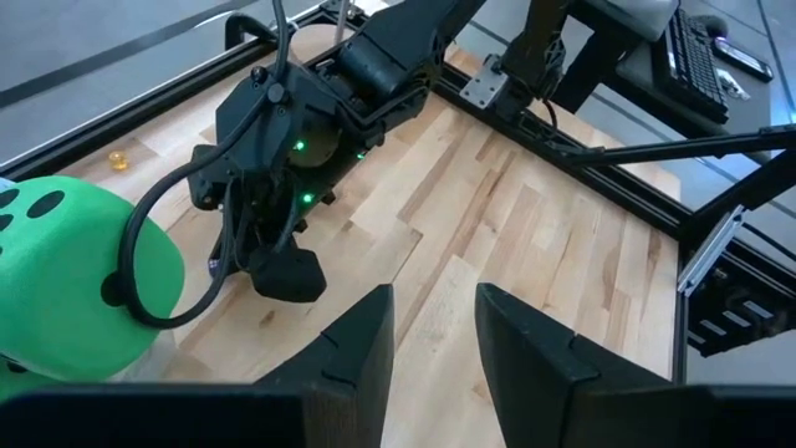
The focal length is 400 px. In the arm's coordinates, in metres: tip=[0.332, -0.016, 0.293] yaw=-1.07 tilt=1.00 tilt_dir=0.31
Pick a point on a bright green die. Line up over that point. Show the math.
Bright green die: at (72, 336)
Spot straight below the gripper: (312, 445)
Gap right in the picture ≈ -0.127 m
Gap up in the picture ≈ 0.012 m
Picture right, in the arm's axes = (cos(yaw), sin(yaw)) = (cos(-1.07), sin(-1.07)) = (0.480, -0.877)
Picture up, in the arm's axes = (-sin(yaw), cos(yaw)) = (0.877, 0.480)
Move = gap right × picture right + gap up × picture up = -0.127 × (0.480, -0.877) + 0.012 × (0.877, 0.480) = (-0.050, 0.117) m
Target = tip + move = (0.332, -0.016) + (-0.050, 0.117) = (0.282, 0.101) m
Distance to move = √((-0.050)² + 0.117²) = 0.127 m
Lined up already (within 0.02 m)? 0.127 ≥ 0.02, so no
